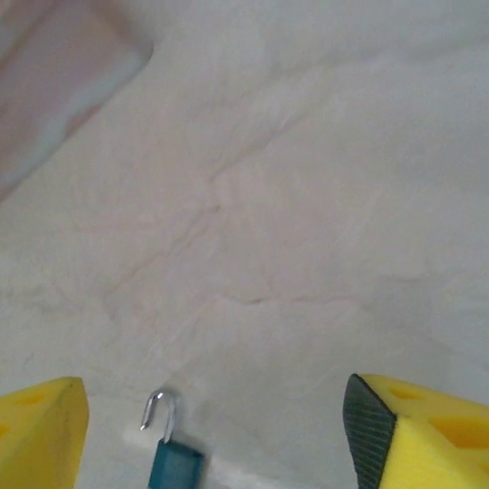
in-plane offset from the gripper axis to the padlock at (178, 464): 1.7 cm left; 11.1 cm down
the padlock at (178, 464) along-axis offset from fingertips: 6.1 cm
